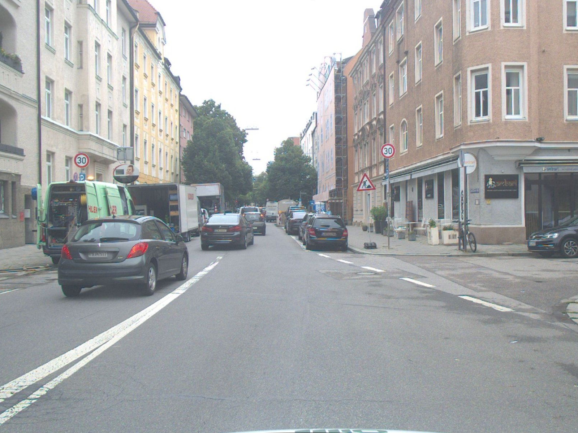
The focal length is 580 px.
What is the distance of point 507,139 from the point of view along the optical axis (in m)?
22.4

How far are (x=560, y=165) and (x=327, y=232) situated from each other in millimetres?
9610

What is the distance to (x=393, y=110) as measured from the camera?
38879 millimetres

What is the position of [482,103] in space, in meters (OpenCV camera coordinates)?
(7.76, -4.31, 23.06)

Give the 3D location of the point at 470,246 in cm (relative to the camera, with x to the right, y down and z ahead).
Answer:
(685, 110, 2184)

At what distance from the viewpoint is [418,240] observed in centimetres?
2645

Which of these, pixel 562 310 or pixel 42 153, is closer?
pixel 562 310

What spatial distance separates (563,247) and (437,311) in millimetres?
10853

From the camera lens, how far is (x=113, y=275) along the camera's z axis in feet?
34.5

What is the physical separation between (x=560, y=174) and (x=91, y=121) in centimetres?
2594

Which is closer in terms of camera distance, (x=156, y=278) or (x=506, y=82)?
(x=156, y=278)

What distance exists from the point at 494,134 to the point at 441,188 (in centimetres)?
648

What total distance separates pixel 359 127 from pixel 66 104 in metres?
27.0

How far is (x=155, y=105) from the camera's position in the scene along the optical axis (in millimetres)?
58769

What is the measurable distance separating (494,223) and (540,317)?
14933 millimetres

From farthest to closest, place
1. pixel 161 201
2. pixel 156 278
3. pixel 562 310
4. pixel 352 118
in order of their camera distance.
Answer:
pixel 352 118 > pixel 161 201 > pixel 156 278 > pixel 562 310

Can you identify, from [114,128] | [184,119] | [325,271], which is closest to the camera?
[325,271]

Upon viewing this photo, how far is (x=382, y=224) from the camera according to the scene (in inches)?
1364

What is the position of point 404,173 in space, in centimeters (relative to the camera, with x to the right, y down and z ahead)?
(713, -251, 3565)

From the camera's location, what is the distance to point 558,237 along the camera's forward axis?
18.2m

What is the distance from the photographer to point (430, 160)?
1162 inches

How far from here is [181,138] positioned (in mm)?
76452

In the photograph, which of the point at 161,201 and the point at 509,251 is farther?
the point at 161,201
